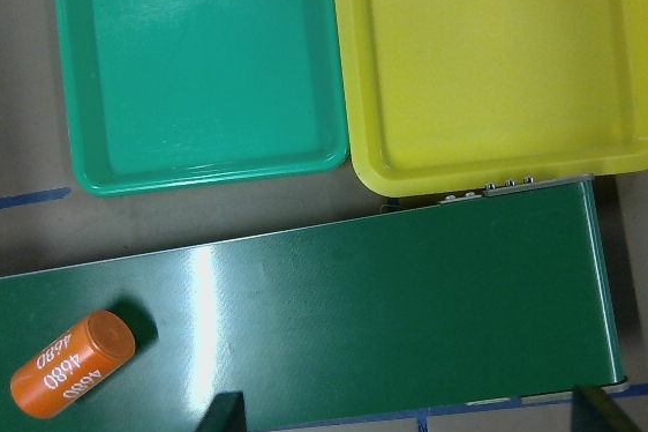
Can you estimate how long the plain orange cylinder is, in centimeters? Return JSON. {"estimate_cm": 10.0}
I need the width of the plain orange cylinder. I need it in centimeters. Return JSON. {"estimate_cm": 4.7}
